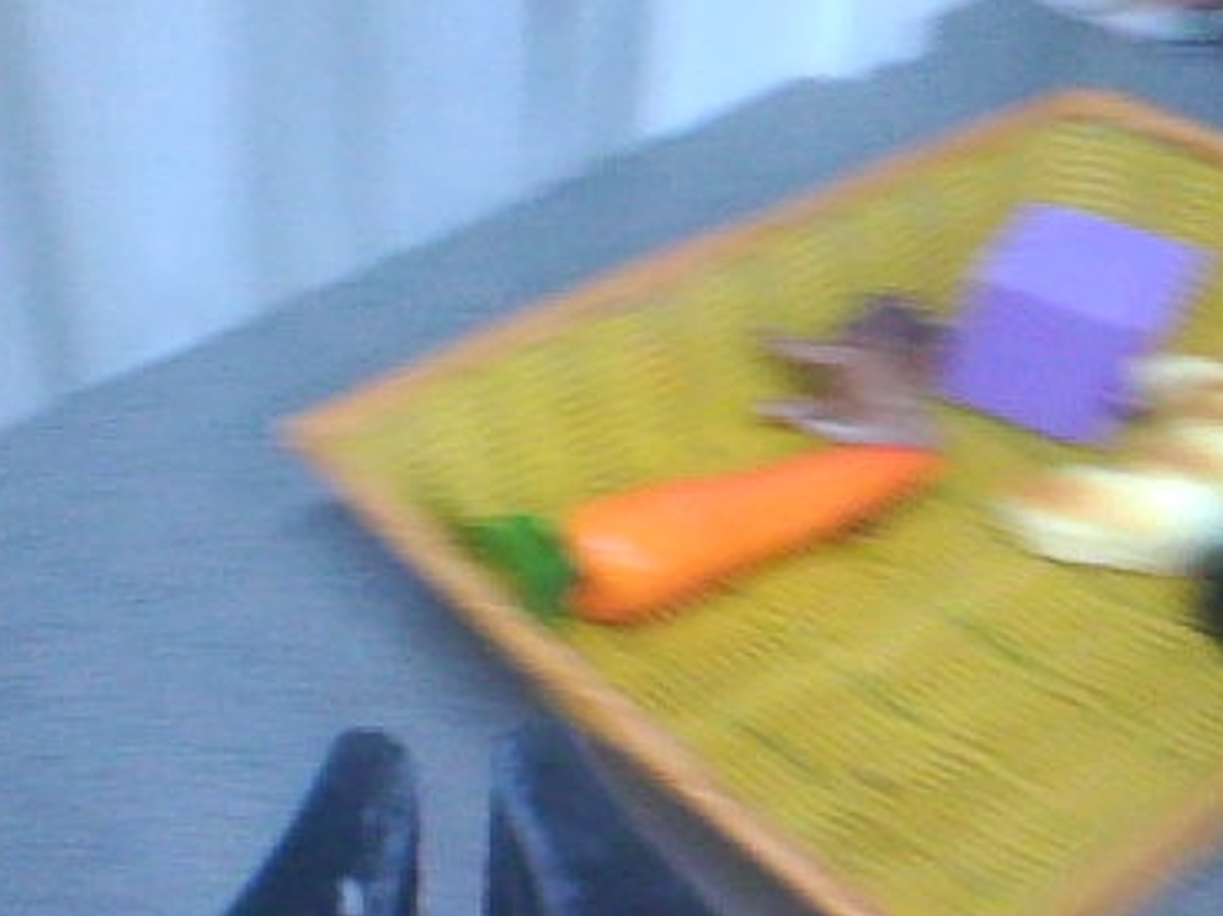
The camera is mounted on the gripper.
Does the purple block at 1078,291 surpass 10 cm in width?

nope

